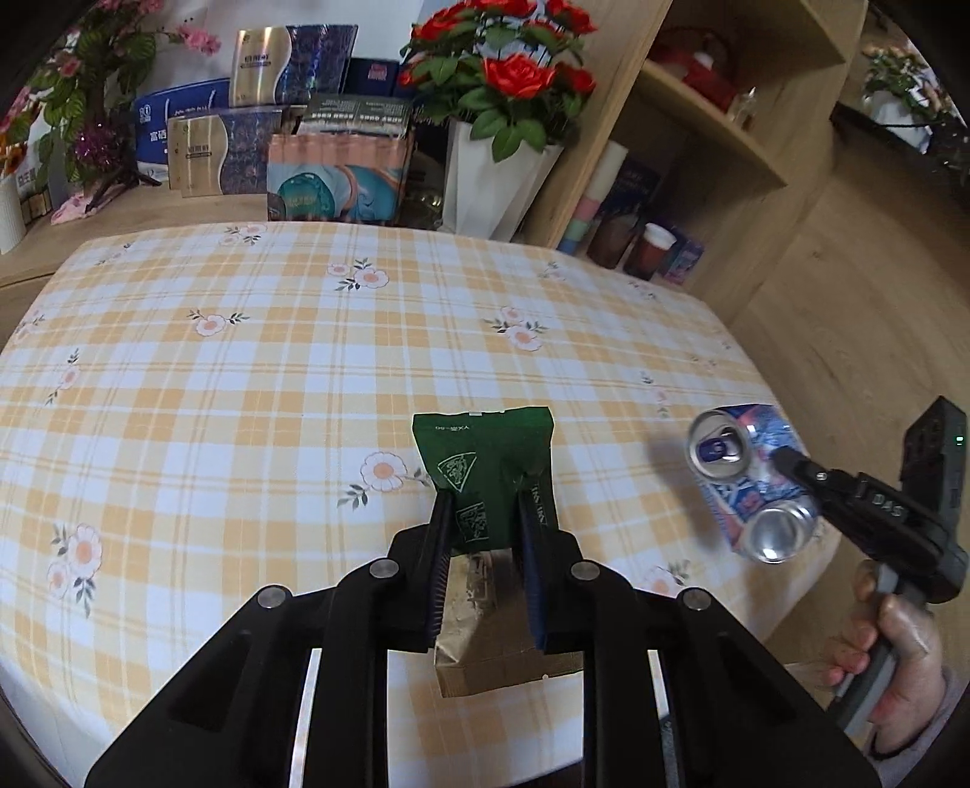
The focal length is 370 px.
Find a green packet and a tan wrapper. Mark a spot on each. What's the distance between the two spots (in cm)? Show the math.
Green packet: at (486, 458), depth: about 12.2 cm
Tan wrapper: at (483, 650), depth: about 9.4 cm
Difference in the image plane: about 5.6 cm
Depth difference = 12.2 - 9.4 = 2.8 cm
Straight-line distance = sqrt(difference in the image plane^2 + depth difference^2) = sqrt(5.6^2 + 2.8^2) = 6.3 cm
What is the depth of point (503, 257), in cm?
48.9
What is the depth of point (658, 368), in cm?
43.5
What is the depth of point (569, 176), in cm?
47.1
